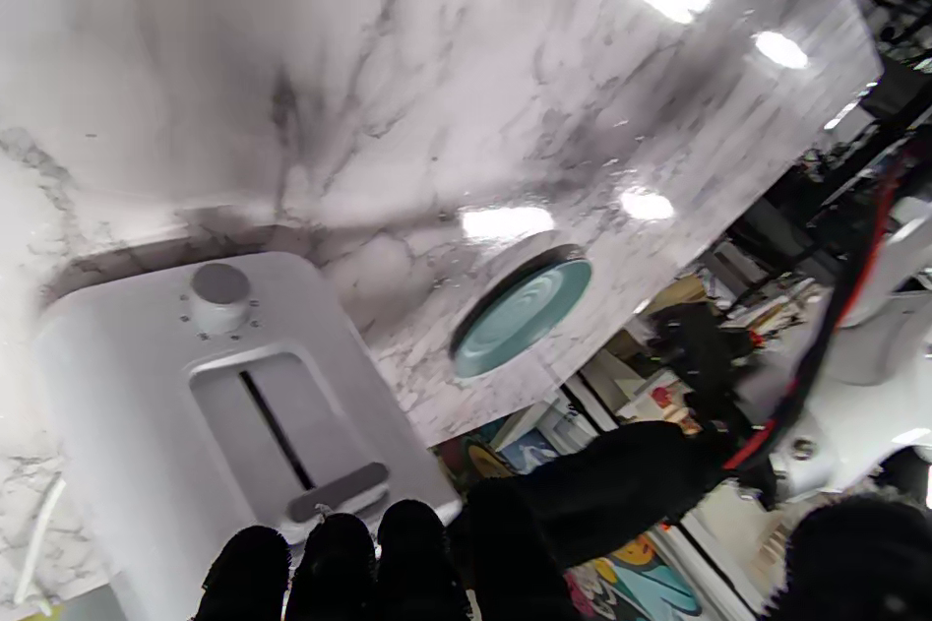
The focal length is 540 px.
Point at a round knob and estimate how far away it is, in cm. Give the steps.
Pixel: (221, 283)
Edge pixels: (219, 264), (219, 333)
Size in the image = 333 - 264 = 69 px
Actual size: about 2.9 cm
Distance from the camera = focal length * actual size / size in the image = 540 * 2.9 / 69 = 22.7 cm
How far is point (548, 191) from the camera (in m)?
0.42
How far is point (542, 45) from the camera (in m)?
0.29
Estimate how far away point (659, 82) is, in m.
0.39
